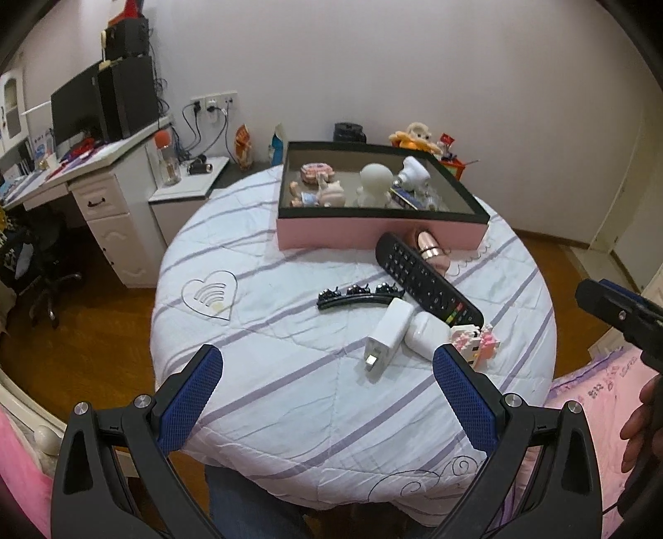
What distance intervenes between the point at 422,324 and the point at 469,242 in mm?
177

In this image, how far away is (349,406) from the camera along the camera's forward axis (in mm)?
184

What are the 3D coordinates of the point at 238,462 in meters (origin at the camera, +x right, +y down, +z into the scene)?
(-0.073, 0.159, 0.162)

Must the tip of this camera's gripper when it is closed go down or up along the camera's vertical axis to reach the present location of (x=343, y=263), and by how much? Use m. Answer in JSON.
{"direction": "up", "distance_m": 0.045}

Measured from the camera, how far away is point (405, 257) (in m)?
0.265

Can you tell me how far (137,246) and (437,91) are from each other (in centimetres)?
161.4

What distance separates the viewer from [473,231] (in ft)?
1.016

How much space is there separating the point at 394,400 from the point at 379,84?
1.279 meters

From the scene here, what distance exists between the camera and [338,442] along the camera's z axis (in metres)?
0.164

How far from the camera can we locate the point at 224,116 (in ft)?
3.313

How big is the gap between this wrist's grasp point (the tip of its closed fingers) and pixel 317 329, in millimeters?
106

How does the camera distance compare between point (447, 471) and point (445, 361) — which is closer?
point (445, 361)

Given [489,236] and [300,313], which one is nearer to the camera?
[300,313]

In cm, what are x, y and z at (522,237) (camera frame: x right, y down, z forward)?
(165.0, -29.0, 165.8)

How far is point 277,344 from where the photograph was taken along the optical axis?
0.221m

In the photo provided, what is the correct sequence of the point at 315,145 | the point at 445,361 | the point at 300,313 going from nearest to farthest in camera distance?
1. the point at 445,361
2. the point at 300,313
3. the point at 315,145

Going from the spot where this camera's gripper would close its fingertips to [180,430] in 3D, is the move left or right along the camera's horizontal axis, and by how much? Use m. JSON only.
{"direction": "left", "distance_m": 0.049}

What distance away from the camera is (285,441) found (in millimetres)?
163

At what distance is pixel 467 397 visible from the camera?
0.073 m

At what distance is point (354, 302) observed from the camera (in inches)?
10.19

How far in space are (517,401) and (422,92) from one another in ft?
4.509

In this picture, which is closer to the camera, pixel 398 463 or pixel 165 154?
pixel 398 463

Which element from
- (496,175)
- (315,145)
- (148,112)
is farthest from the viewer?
(496,175)

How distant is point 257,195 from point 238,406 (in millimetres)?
318

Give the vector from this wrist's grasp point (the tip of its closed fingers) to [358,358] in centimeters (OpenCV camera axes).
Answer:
(3.0, 4.2, 8.6)

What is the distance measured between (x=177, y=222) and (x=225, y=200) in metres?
0.831

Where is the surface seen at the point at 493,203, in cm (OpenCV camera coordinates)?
(116.9, -47.6, 144.8)
